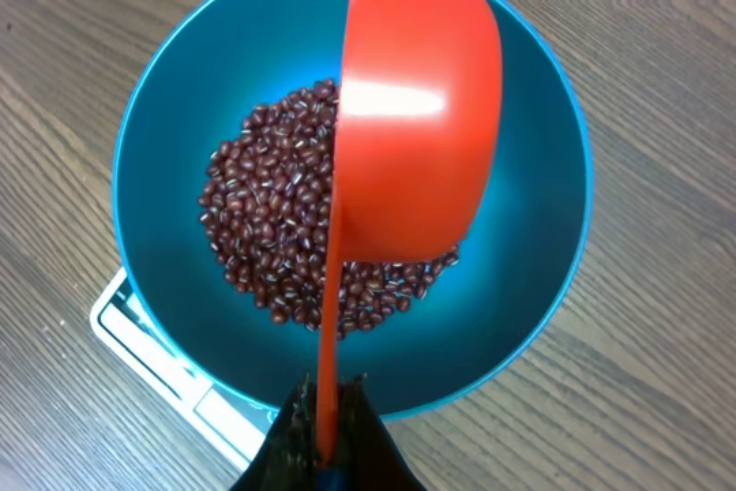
Compared with the fingertips, the scale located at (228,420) sits off to the side by 2 inches left.
The three-part move needed to put the fingertips on the bright orange plastic scoop is 1 inch right, 3 inches up and 1 inch forward.
For alignment with the bowl located at (250,48), the direction of travel is left.
In image space, the end effector points at the bowl located at (250,48) after moving up.
On the wrist cam picture, the scale is away from where the fingers aim, vertically, by 4 inches down.
Depth-wise, along the approach, the scale lies in front of the fingers by 4 inches.
In the gripper's forward direction, the gap from the tips to the bowl located at (250,48) measures 5 inches.
